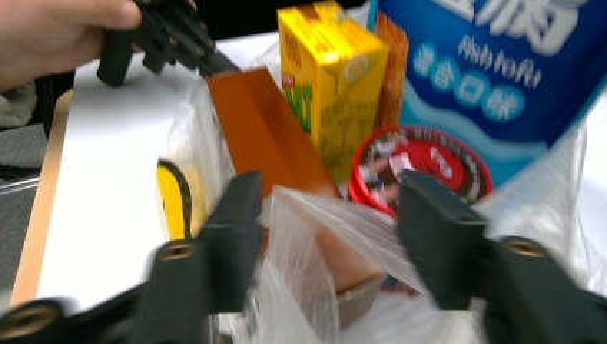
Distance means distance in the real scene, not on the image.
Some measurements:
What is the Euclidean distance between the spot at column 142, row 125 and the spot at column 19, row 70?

About 108 mm

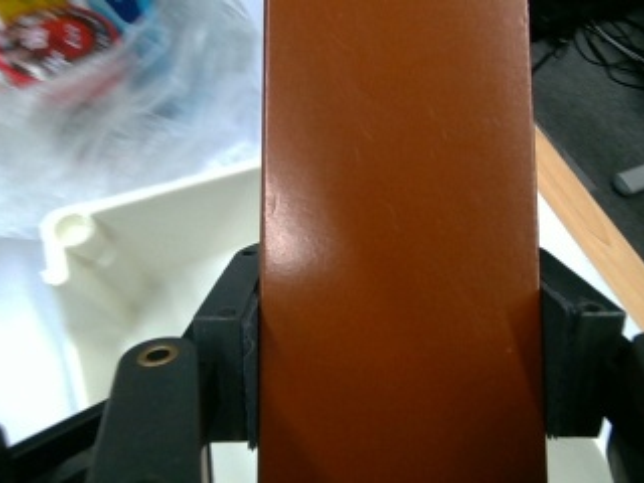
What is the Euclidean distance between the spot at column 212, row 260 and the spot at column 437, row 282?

About 229 mm

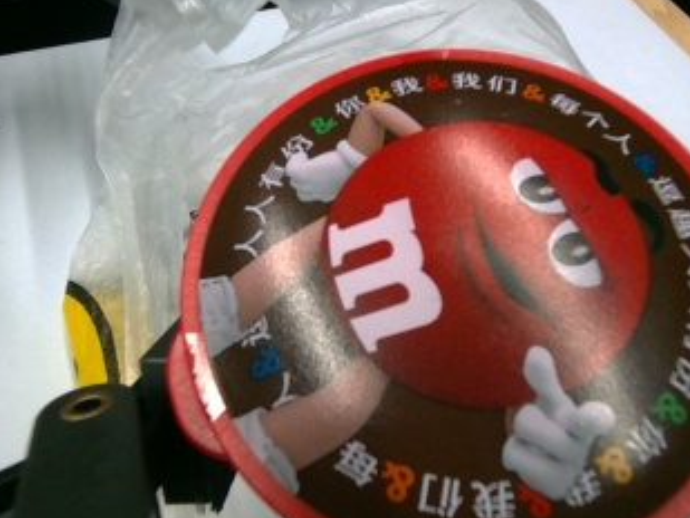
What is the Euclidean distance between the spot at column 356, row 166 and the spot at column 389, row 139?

About 7 mm

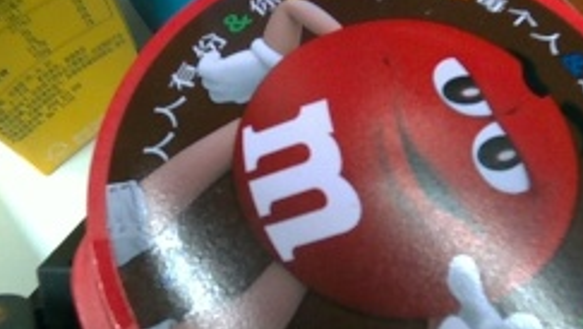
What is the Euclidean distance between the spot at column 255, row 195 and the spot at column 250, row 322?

About 16 mm

